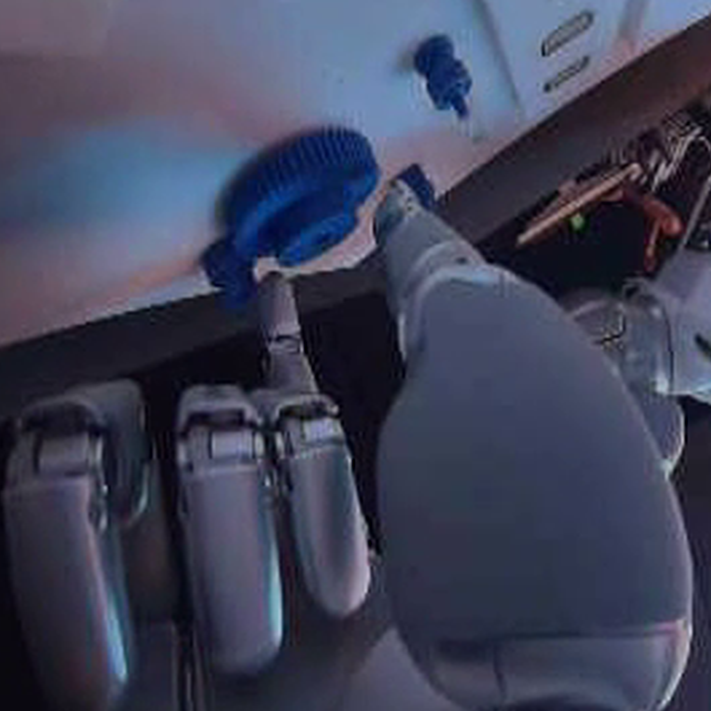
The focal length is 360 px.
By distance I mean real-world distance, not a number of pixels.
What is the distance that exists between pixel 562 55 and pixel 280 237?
13.0 centimetres

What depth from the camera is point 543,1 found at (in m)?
0.081

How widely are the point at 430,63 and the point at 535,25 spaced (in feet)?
0.129

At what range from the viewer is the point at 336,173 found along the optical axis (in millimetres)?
120

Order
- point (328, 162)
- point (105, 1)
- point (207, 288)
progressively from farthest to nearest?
point (207, 288) > point (328, 162) > point (105, 1)

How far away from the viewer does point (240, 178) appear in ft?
0.381

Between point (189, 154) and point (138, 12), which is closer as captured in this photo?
point (138, 12)

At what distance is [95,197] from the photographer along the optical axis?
8.3cm

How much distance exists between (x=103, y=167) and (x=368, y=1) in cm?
7.5

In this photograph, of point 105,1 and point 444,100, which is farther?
point 444,100

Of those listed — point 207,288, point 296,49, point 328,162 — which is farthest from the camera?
point 207,288

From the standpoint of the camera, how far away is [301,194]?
4.80 inches

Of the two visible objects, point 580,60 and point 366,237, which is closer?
point 580,60

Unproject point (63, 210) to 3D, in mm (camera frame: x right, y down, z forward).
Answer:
(-81, -31, 78)

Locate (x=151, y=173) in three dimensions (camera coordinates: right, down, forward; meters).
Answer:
(-0.058, -0.041, 0.089)

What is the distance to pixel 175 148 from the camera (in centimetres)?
8.7

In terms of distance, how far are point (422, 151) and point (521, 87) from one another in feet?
0.184

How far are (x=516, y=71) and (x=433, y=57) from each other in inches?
1.77

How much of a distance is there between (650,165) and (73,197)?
1.617 metres

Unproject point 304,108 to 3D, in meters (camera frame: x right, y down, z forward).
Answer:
(-0.016, -0.060, 0.101)

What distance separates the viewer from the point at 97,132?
0.217 ft

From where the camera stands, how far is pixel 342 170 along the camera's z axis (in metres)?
0.119

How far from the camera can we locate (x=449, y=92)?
0.327ft
